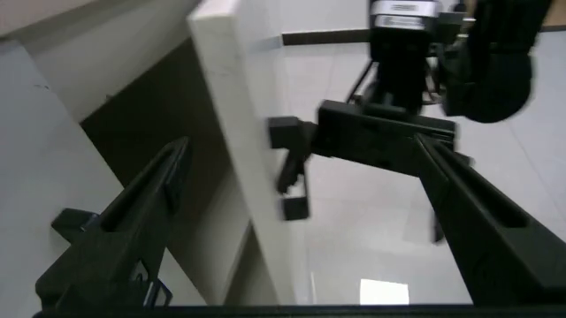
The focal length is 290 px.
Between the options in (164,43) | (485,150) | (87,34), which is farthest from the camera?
(485,150)

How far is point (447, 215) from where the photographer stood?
0.333 feet

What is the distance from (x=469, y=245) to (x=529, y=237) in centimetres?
1.7

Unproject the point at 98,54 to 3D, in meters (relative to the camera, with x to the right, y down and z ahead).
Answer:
(-0.122, -0.072, 0.193)

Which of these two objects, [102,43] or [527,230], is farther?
[102,43]

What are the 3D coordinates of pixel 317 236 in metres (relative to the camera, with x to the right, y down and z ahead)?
(0.100, 0.199, 0.777)

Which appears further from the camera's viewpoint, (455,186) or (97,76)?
(97,76)

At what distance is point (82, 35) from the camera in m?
0.180

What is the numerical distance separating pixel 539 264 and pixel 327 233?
73.5 cm

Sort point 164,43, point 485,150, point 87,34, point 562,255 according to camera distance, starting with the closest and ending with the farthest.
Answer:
point 562,255 < point 87,34 < point 164,43 < point 485,150

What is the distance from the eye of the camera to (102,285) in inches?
2.60

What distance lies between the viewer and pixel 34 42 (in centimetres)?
15.1

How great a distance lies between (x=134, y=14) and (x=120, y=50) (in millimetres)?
33

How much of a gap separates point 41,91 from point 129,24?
90 millimetres

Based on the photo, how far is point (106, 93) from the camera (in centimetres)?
20.1

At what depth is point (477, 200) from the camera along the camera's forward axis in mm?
88

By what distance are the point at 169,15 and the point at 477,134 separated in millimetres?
1142

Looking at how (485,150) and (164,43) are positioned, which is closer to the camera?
(164,43)

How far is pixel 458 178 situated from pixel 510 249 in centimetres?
3.1

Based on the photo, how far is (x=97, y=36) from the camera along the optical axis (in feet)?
0.626

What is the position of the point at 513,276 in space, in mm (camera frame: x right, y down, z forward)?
(59, 29, 73)

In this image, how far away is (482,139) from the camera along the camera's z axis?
3.384ft

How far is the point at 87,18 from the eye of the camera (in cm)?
18.1
